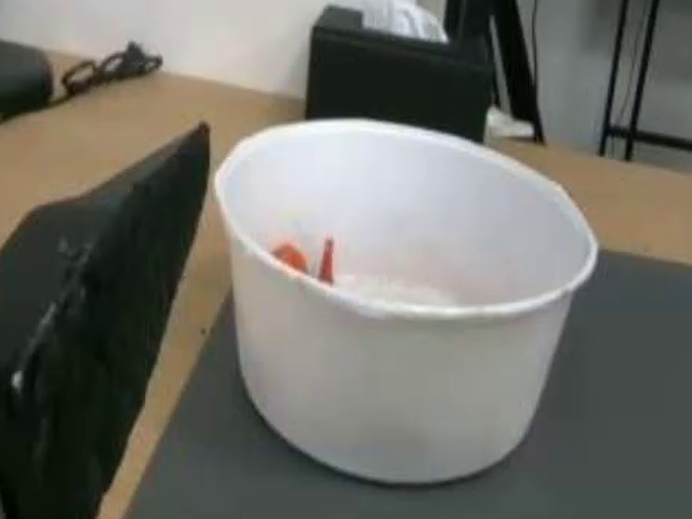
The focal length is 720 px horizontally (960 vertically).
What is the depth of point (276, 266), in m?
0.360
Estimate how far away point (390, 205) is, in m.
0.548
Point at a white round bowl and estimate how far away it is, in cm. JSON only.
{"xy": [402, 374], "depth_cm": 36.1}
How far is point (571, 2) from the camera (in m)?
2.877
